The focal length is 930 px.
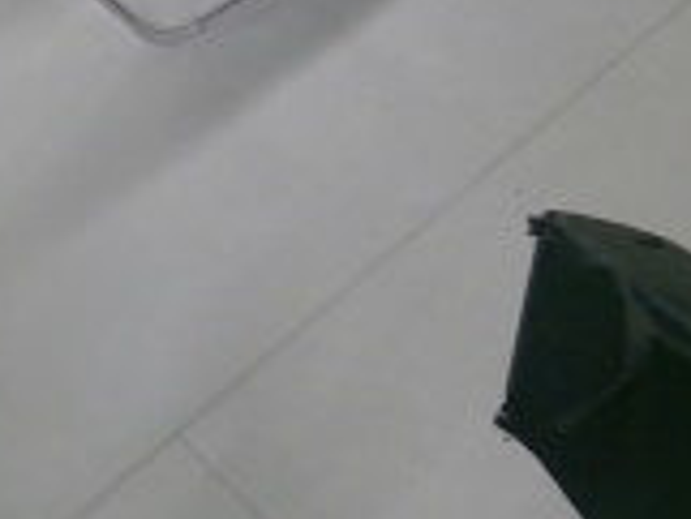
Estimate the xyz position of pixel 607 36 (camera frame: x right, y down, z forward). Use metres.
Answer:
(0.061, -0.053, 0.251)

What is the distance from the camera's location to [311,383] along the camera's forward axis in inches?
7.21

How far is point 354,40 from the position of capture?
23.9cm

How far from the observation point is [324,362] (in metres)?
0.186

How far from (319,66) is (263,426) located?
9.7cm

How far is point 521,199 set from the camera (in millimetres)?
217

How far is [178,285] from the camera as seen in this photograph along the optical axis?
0.628 ft

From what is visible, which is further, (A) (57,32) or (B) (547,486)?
(A) (57,32)

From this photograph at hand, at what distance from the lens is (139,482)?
0.166 m

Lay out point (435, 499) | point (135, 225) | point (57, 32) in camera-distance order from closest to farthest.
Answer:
1. point (435, 499)
2. point (135, 225)
3. point (57, 32)

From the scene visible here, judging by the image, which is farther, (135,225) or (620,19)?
(620,19)

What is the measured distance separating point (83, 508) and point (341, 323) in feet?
0.209

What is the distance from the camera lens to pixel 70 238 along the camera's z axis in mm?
194

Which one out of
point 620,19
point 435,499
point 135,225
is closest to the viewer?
point 435,499

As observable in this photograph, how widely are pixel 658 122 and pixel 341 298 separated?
0.295ft

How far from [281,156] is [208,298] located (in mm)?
41

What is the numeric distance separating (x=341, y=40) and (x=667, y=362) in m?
0.162

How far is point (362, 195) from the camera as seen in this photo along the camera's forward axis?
212mm

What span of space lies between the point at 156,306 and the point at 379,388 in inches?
1.86

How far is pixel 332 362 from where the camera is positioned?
7.35 inches

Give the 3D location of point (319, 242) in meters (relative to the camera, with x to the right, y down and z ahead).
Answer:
(-0.006, -0.003, 0.203)

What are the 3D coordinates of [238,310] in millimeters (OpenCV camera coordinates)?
(-22, 10, 190)

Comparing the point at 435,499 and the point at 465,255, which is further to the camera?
the point at 465,255
